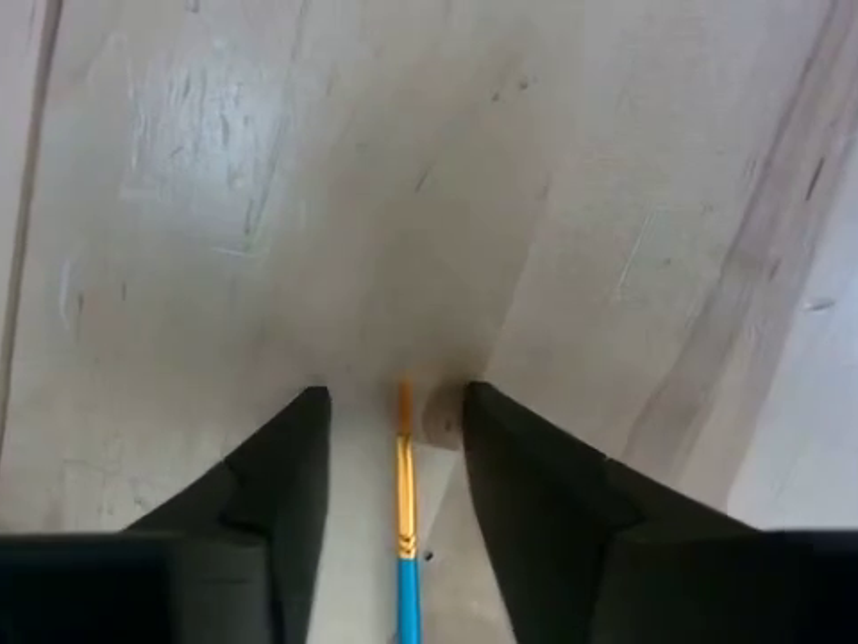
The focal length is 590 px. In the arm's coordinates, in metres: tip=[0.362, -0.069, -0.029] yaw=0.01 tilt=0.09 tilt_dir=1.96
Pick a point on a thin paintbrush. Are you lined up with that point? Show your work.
Thin paintbrush: pixel (404, 539)
Going straight down, the gripper lands at: (409, 419)
Error right in the image ~ -0.001 m
Error up in the image ~ -0.009 m
Image right, in the arm's axes = (cos(yaw), sin(yaw)) = (cos(0.01), sin(0.01)) = (1.000, 0.010)
Image up, in the arm's axes = (-sin(yaw), cos(yaw)) = (-0.010, 1.000)
Move = error right * image right + error up * image up = -0.001 * (1.000, 0.010) + (-0.009) * (-0.010, 1.000) = (-0.001, -0.009) m
New position = tip + move = (0.362, -0.069) + (-0.001, -0.009) = (0.361, -0.078) m
Distance to move = sqrt((-0.001)**2 + (-0.009)**2) = 0.009 m
Lined up (within 0.02 m)? 0.009 < 0.02, so yes
